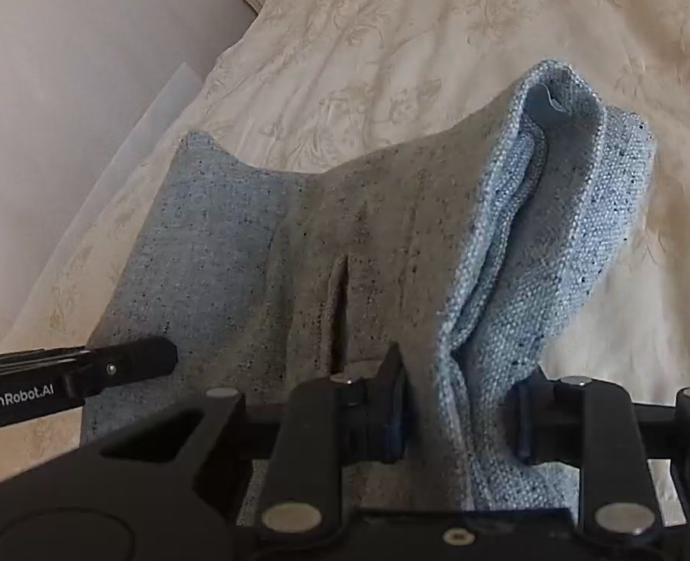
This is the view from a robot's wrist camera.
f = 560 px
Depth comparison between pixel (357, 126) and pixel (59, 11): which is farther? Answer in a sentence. Between pixel (357, 126) and pixel (59, 11), the one lying at greater depth is pixel (59, 11).
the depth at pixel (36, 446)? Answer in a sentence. From the lens, pixel (36, 446) is about 61.0 centimetres away.
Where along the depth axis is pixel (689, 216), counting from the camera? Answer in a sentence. The distance from the camera to pixel (689, 216) is 30.5 centimetres.
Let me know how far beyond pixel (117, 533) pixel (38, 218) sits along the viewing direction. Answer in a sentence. The front-to-back separation from pixel (117, 533) back to pixel (38, 218) is 134.9 centimetres.
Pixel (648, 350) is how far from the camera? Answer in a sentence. From the lens, pixel (648, 350) is about 28.6 centimetres away.
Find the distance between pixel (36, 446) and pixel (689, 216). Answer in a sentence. The distance separating pixel (36, 446) and pixel (689, 216) is roughly 72.0 centimetres.
